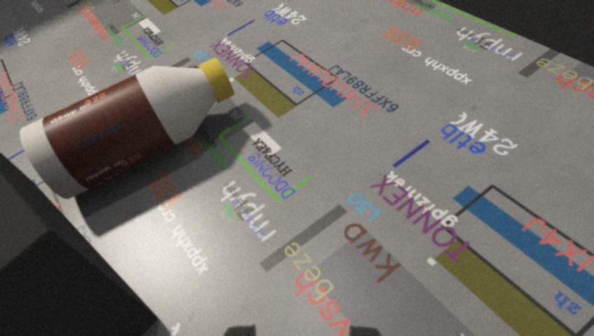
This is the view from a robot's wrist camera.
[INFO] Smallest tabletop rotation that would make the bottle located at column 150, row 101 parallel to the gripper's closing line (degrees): 29
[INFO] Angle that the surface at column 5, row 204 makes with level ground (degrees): 0
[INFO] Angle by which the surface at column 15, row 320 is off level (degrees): 90
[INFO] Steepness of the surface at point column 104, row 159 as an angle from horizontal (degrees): 83
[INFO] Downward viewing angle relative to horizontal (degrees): 50
